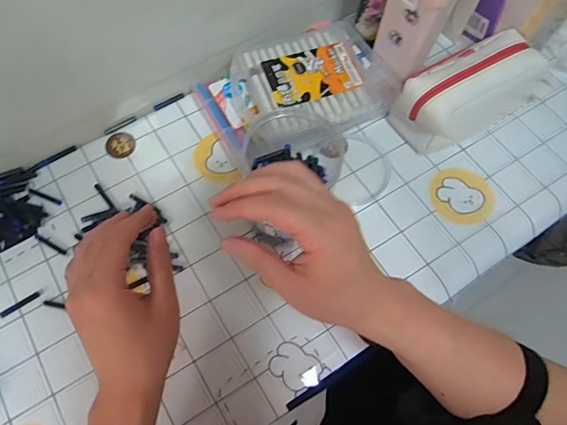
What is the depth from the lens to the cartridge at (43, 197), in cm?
55.5
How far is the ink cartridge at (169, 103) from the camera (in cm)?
61.2
